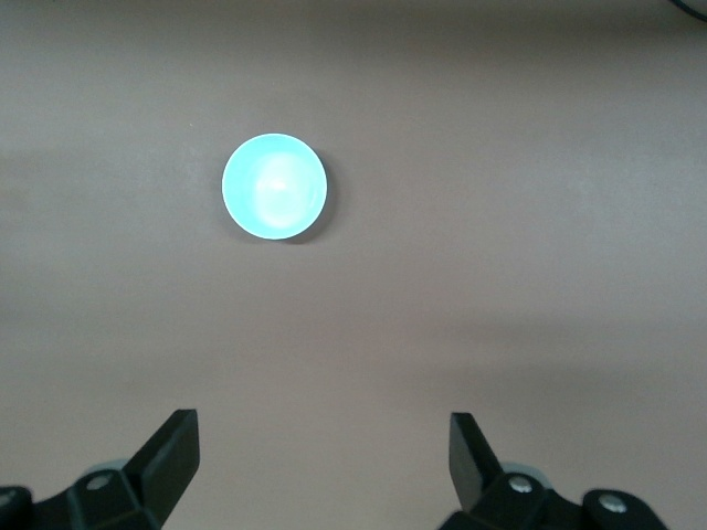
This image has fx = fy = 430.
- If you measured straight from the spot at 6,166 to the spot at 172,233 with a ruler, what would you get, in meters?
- Approx. 0.224 meters
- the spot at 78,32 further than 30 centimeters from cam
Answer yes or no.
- Yes
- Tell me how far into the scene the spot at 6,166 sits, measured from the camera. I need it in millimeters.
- Approx. 530 millimeters
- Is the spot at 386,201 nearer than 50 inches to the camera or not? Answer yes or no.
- Yes
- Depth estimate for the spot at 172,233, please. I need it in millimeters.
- Approx. 534 millimeters
